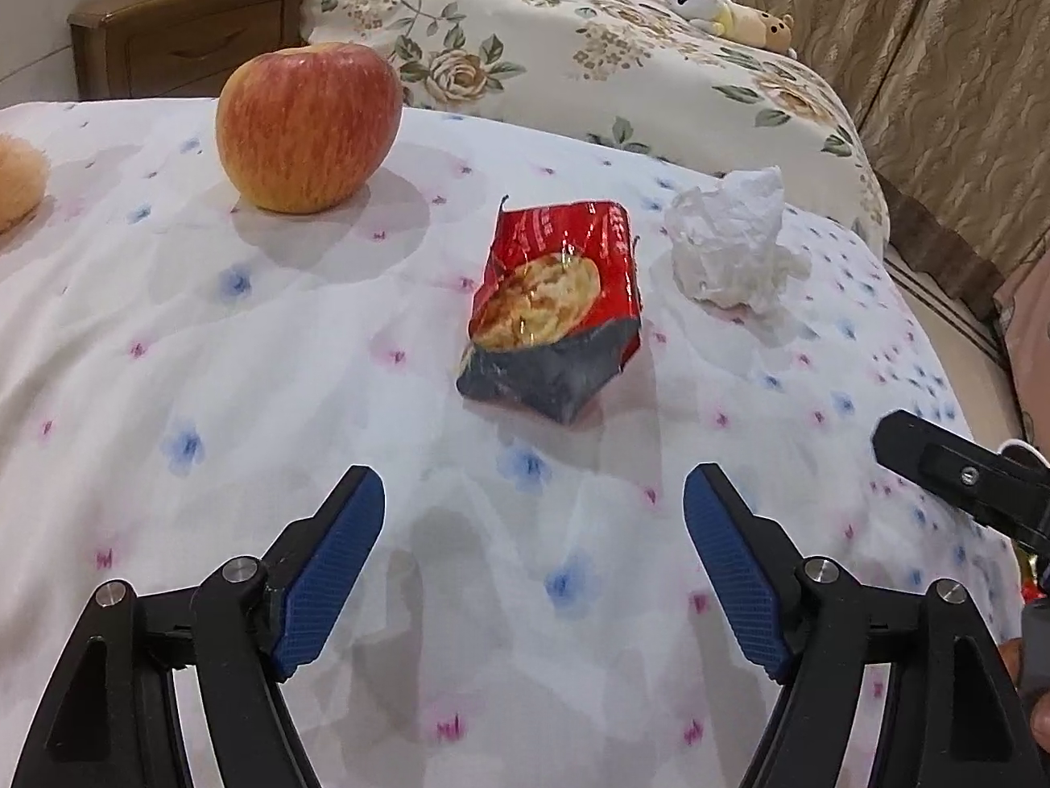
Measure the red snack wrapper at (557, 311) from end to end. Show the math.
True size ≈ 7.4 cm
Edges: (538, 411), (580, 202)
Size in the image = √((580 - 538)² + (411 - 202)²) = 213 px
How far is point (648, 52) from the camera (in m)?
0.788
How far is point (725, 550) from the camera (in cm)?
8.9
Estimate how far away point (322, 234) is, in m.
0.211
